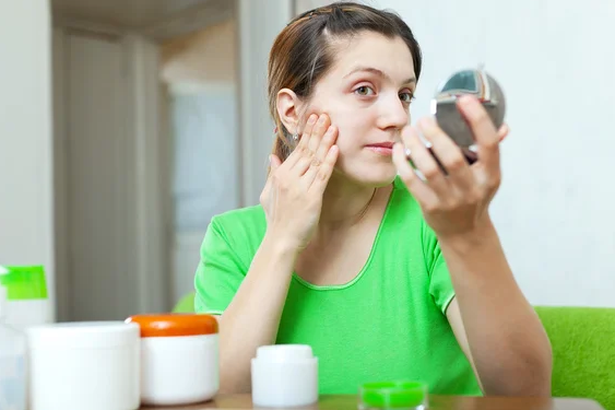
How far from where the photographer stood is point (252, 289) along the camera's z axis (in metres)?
0.96

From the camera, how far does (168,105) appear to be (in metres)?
4.15

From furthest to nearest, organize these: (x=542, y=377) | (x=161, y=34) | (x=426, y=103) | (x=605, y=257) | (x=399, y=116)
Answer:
(x=161, y=34) → (x=426, y=103) → (x=605, y=257) → (x=399, y=116) → (x=542, y=377)

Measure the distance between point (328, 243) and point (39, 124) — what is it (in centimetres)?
183

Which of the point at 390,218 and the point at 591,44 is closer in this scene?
the point at 390,218

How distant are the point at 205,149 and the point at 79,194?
0.73 metres

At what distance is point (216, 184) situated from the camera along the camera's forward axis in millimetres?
4165

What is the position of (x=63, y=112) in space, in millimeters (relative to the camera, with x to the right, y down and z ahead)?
(-1201, -458, 3796)

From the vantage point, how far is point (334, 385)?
103cm

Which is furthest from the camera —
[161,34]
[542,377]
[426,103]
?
[161,34]

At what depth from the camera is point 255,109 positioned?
3.04m

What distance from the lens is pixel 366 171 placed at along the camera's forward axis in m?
1.06

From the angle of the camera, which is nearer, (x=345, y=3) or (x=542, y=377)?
(x=542, y=377)

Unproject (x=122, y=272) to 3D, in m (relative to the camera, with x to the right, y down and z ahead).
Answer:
(-0.96, 0.35, 3.99)

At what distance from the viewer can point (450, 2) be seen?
2132mm

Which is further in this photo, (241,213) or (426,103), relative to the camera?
(426,103)

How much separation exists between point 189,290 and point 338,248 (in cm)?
310

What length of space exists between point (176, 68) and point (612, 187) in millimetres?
3107

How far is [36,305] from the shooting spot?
672mm

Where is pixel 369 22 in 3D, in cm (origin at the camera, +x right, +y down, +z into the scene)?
(9, -27, 112)

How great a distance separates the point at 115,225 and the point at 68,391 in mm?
3472

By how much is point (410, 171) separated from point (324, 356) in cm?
44

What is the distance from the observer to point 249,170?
10.1 feet
